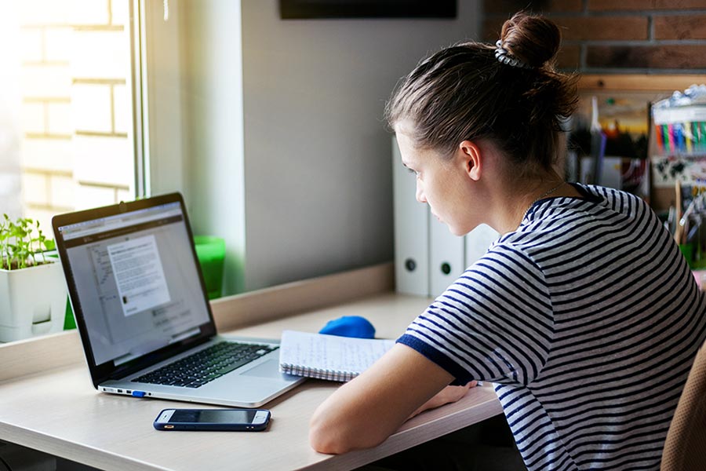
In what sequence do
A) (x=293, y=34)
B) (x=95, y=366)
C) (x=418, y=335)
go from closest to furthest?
1. (x=418, y=335)
2. (x=95, y=366)
3. (x=293, y=34)

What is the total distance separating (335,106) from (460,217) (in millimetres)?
959

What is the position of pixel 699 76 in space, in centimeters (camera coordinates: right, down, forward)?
(83, -38, 218)

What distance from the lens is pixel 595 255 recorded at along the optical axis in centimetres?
114

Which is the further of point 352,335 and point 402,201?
point 402,201

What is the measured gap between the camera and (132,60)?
1.93 m

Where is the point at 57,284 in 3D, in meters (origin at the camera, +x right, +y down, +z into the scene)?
(-0.54, 0.09, 1.68)

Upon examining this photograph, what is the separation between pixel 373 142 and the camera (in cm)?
233

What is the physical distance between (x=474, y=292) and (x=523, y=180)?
24cm

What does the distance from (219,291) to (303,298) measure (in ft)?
0.63

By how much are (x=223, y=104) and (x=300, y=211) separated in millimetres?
316

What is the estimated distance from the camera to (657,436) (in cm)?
117

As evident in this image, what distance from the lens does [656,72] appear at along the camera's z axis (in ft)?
7.38

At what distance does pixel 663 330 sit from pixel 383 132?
130cm

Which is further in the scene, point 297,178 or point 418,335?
point 297,178

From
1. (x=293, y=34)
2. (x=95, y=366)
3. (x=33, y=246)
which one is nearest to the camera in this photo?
(x=95, y=366)

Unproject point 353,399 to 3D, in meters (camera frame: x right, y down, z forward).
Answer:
(0.00, 0.21, 1.16)

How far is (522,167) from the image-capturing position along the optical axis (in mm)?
1263

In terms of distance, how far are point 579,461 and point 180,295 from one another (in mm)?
837

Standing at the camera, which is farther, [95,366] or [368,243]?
[368,243]

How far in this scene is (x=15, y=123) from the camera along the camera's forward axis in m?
1.75

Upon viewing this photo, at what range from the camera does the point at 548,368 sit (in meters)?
1.13

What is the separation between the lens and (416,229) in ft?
7.36
